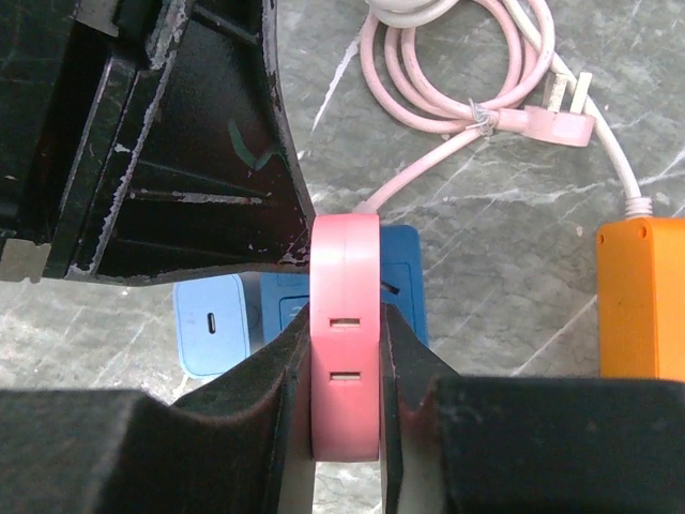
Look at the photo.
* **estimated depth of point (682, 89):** 26.1 cm.
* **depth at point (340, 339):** 10.7 cm.
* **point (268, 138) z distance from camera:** 12.6 cm.
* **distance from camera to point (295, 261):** 15.9 cm.
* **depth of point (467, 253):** 25.6 cm.
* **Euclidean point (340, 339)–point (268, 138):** 5.8 cm.
